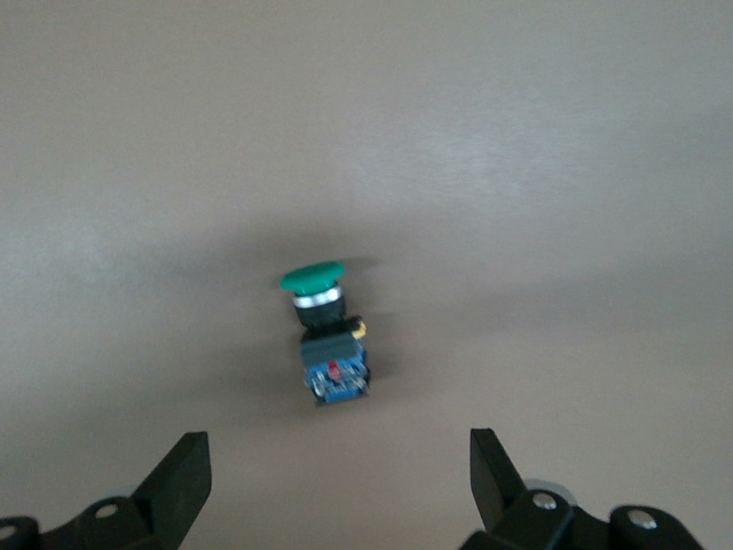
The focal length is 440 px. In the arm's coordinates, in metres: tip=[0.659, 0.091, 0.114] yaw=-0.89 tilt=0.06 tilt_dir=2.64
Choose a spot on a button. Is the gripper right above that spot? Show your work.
Button: pixel (329, 334)
Spot straight below the gripper: (358, 354)
Gap right in the picture ≈ -0.018 m
Gap up in the picture ≈ 0.012 m
Picture right, in the arm's axes = (cos(yaw), sin(yaw)) = (cos(-0.89), sin(-0.89)) = (0.629, -0.777)
Picture up, in the arm's axes = (-sin(yaw), cos(yaw)) = (0.777, 0.629)
Move = gap right × picture right + gap up × picture up = -0.018 × (0.629, -0.777) + 0.012 × (0.777, 0.629) = (-0.002, 0.022) m
New position = tip + move = (0.659, 0.091) + (-0.002, 0.022) = (0.657, 0.113) m
Length of the move = √((-0.002)² + 0.022²) = 0.022 m
Lined up (within 0.02 m)? 0.022 ≥ 0.02, so no
